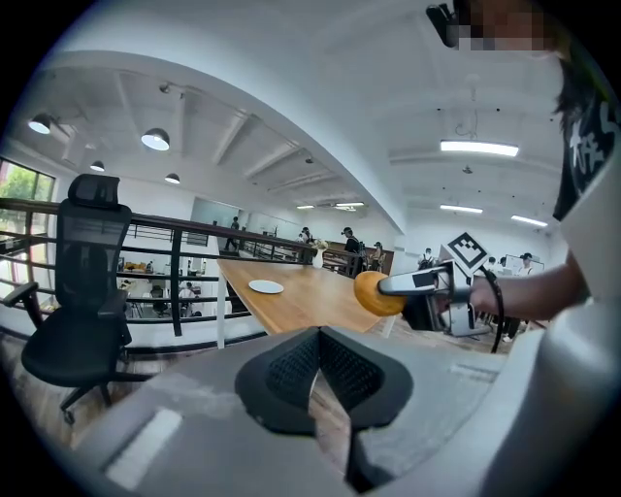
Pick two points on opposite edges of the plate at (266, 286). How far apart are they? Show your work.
Physical size ~ 15.4 cm
Opposite edges: (248, 284), (283, 289)
Apparent size = sqrt((283 - 248)**2 + (289 - 284)**2) = 35 px
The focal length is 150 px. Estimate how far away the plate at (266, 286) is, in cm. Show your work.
Distance from the camera = focal length * physical size / apparent size = 150 * 15.4 / 35 = 66.0 cm
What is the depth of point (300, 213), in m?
7.22
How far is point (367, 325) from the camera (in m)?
0.46
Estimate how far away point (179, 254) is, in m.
0.84
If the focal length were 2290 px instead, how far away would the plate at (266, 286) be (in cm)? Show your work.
Distance from the camera = focal length * physical size / apparent size = 2290 * 15.4 / 35 = 1007.6 cm
